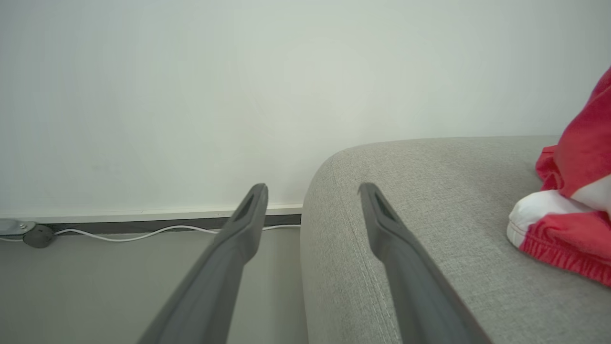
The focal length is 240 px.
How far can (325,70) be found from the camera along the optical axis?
42.5cm

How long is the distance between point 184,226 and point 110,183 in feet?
0.644

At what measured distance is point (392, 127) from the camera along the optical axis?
0.496 m

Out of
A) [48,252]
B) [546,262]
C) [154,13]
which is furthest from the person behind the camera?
[48,252]

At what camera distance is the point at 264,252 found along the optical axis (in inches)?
21.90

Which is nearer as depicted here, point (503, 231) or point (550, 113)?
point (503, 231)

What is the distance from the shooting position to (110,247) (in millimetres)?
570

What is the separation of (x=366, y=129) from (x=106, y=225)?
27.20 inches

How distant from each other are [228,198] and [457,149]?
1.619ft

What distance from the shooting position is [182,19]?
37.3cm

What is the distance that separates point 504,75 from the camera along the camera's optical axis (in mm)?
447

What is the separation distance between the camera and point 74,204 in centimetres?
56.7

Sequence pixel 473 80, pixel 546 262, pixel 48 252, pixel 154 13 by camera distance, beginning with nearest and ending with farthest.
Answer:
pixel 546 262 → pixel 154 13 → pixel 473 80 → pixel 48 252

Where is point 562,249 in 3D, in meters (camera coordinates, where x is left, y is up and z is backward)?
(-0.174, -0.054, -0.151)

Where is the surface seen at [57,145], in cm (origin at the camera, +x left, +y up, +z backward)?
(52.8, 5.1, -47.9)

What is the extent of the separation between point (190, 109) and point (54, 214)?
0.495 meters

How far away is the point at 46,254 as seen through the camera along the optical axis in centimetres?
54.5

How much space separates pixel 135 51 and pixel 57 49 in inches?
5.41

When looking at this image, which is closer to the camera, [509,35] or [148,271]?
[509,35]

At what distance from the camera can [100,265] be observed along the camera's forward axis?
1.728 feet

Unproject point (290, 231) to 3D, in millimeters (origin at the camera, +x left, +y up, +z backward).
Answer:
(38, -159, -607)

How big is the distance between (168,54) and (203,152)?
19.9cm

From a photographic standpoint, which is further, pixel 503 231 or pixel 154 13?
pixel 154 13
